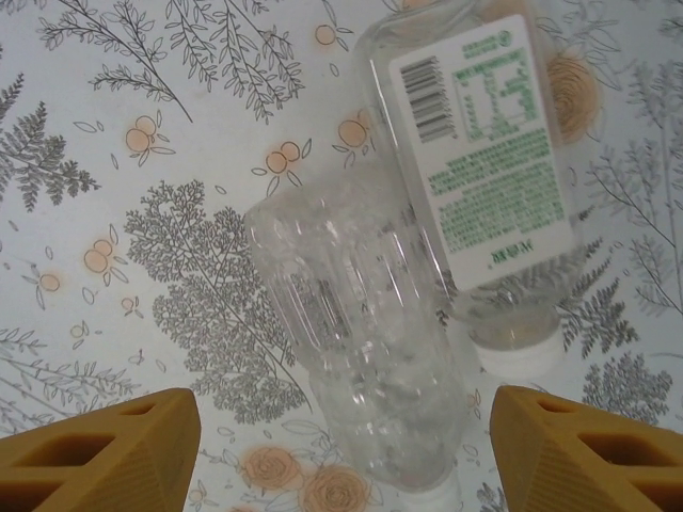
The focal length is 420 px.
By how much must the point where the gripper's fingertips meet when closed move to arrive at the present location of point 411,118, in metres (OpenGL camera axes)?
(0.025, 0.084, -0.060)

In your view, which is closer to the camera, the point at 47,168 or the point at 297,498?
the point at 47,168

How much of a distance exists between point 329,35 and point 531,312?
0.486ft

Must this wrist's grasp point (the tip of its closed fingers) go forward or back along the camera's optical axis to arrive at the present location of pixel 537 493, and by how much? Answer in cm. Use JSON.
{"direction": "back", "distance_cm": 2.0}

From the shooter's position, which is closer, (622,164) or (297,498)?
(622,164)

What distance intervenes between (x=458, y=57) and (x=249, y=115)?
0.299 ft

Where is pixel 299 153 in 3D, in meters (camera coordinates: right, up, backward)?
(-0.020, 0.046, -0.192)

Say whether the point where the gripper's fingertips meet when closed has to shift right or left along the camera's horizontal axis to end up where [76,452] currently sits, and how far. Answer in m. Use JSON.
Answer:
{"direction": "left", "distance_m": 0.047}

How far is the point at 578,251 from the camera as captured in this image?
0.561 ft

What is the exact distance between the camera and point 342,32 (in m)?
0.181

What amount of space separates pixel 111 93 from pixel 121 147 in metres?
0.023

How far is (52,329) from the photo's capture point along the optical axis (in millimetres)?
200

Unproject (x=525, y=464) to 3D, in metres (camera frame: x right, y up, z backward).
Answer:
(0.034, -0.039, -0.078)

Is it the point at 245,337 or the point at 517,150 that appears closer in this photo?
the point at 517,150

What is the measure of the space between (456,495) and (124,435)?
6.84 inches

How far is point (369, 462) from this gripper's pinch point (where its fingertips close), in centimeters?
10.8

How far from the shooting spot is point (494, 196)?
163mm

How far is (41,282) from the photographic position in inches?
7.67

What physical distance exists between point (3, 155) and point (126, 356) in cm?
10.5

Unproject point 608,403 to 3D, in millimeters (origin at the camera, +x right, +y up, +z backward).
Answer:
(154, -86, -240)

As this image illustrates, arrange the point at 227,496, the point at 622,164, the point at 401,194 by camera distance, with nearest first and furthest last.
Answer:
the point at 401,194
the point at 622,164
the point at 227,496

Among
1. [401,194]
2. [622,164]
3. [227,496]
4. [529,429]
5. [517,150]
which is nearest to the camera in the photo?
[529,429]

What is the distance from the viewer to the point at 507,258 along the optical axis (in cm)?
16.8

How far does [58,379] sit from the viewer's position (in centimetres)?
20.7

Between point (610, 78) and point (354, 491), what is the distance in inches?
9.93

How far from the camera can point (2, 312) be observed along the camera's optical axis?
196 mm

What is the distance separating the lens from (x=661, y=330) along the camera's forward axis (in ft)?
0.760
